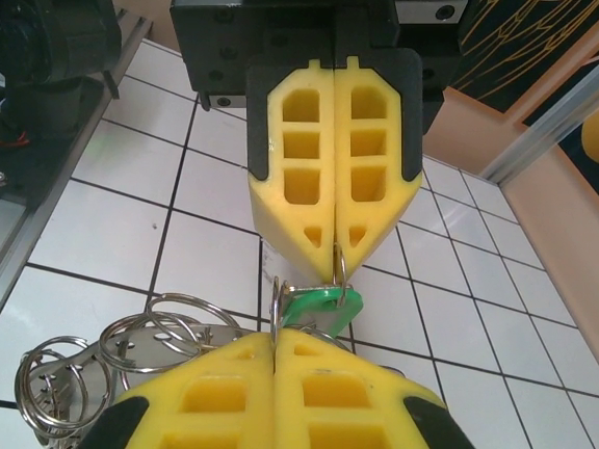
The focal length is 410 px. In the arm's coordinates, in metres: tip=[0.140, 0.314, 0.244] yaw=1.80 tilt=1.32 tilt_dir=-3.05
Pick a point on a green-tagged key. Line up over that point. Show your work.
Green-tagged key: at (327, 306)
Spot straight below the gripper: below the image
Offset right in the image ≈ 0.014 m
Offset up in the image ≈ 0.015 m
Image right, in the arm's axes = (cos(yaw), sin(yaw)) = (cos(1.80), sin(1.80)) = (-0.227, 0.974)
Image up, in the arm's axes = (-sin(yaw), cos(yaw)) = (-0.974, -0.227)
Move = offset right × image right + offset up × image up = 0.014 × (-0.227, 0.974) + 0.015 × (-0.974, -0.227) = (-0.018, 0.010) m
Goal = tip + move = (0.140, 0.314) + (-0.018, 0.010) = (0.122, 0.324) m
Distance to move = √((-0.018)² + 0.010²) = 0.021 m
Lined up before moving (within 0.02 m)? 0.021 ≥ 0.02, so no
